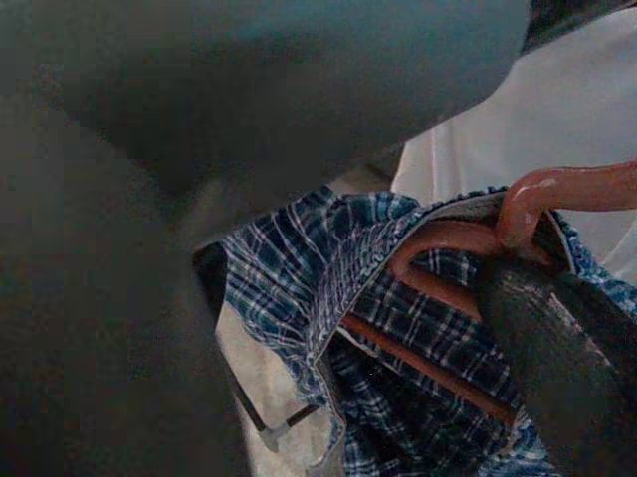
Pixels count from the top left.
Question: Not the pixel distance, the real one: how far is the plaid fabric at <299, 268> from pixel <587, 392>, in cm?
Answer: 10.3 centimetres

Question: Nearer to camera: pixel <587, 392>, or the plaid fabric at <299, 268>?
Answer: pixel <587, 392>

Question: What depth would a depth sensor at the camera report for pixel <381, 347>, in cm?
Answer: 15.8 centimetres

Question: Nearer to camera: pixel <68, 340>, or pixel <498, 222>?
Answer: pixel <68, 340>

